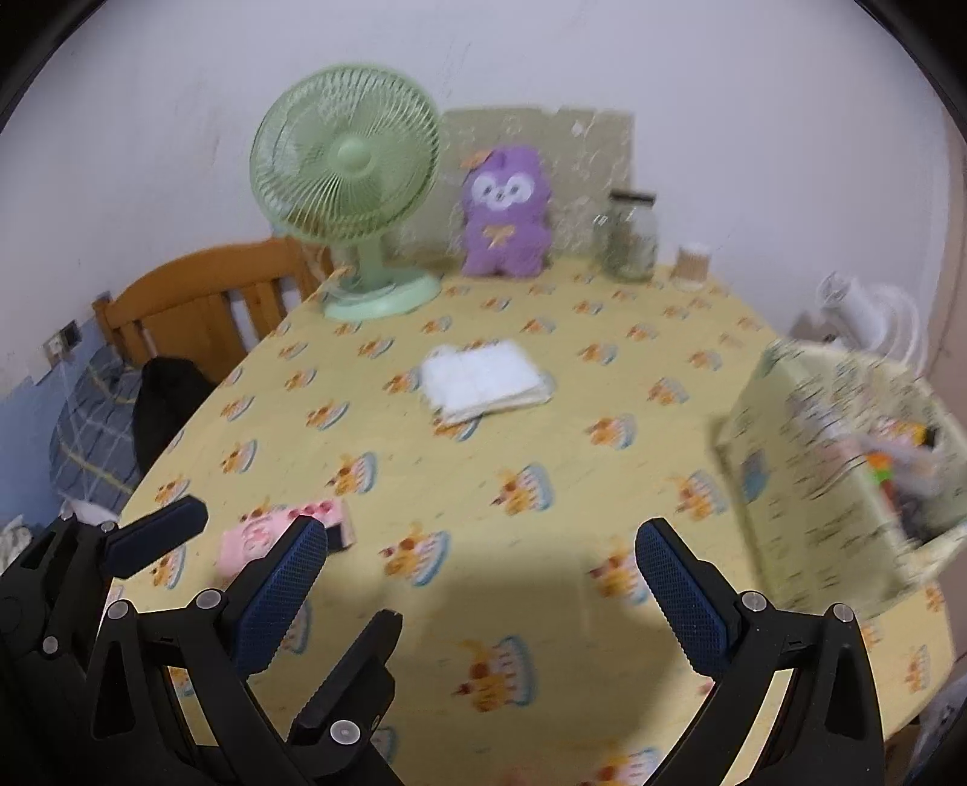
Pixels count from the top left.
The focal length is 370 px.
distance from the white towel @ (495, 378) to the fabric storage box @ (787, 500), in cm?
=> About 22.4 cm
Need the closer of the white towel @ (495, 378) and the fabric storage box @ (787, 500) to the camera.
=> The fabric storage box
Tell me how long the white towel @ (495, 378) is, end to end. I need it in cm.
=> About 9.3 cm
